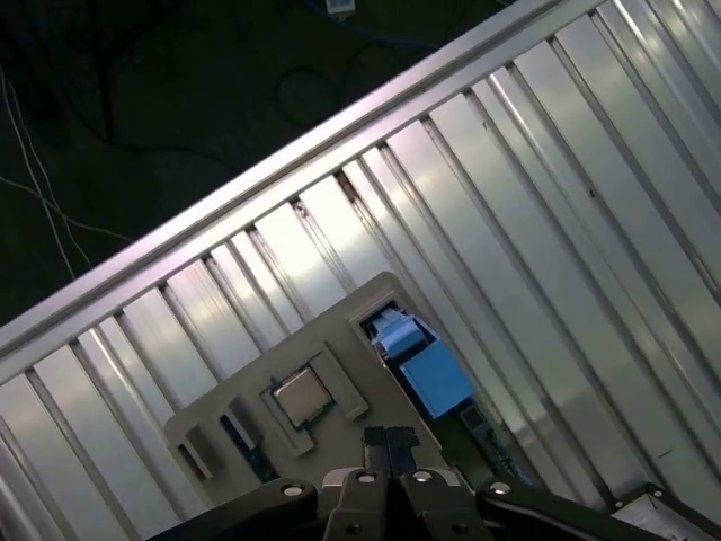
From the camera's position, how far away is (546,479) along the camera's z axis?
34.0 centimetres

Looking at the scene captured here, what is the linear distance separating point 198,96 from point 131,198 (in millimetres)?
322

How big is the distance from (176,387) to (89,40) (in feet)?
4.012

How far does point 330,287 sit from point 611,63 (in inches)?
11.22

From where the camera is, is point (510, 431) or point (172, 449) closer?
point (172, 449)

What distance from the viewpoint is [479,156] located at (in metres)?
0.349

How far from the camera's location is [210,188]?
3.832 feet

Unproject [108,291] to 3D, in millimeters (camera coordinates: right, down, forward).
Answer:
(-193, 12, 344)

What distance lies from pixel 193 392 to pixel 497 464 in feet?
0.785

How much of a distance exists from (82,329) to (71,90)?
111.8 centimetres

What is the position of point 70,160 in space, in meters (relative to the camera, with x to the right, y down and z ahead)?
(-0.757, -0.303, 1.165)

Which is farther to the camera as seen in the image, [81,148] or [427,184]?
[81,148]

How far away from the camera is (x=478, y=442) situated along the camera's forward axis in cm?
18.7

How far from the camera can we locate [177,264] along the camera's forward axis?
342 mm

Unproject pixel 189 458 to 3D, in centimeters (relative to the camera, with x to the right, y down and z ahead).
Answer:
(-11.7, 12.7, 31.0)

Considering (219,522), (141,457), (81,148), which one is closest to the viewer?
(219,522)

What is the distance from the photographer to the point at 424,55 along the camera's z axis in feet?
3.918

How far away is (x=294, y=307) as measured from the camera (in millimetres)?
343

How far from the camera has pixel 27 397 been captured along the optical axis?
1.105 ft

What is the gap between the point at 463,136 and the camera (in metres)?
0.349

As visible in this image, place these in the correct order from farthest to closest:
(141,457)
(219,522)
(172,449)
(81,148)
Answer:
(81,148) > (141,457) > (172,449) > (219,522)

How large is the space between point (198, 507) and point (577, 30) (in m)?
0.474
